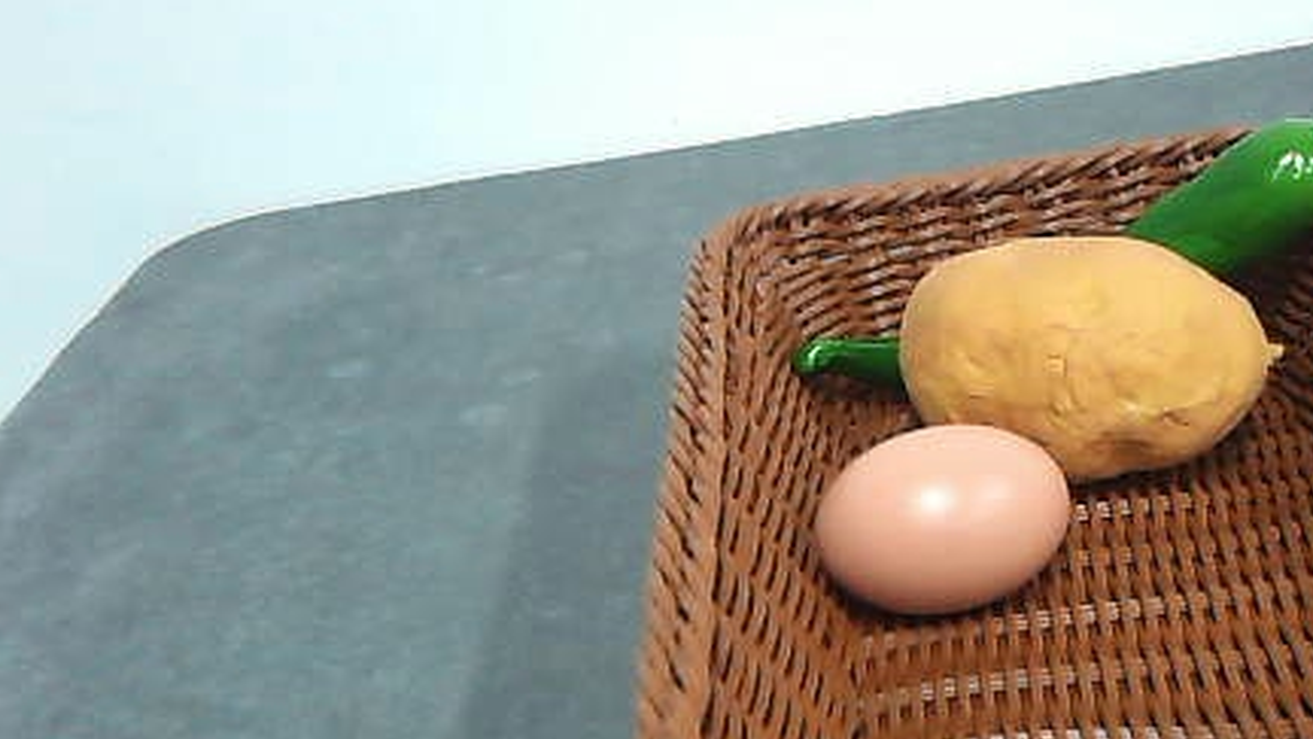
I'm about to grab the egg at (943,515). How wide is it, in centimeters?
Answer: 6cm
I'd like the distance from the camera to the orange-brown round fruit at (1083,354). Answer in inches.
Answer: 13in
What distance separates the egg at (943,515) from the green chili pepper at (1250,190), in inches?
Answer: 6in
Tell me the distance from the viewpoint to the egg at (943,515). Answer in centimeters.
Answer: 31cm
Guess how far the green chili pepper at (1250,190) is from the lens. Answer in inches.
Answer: 15in
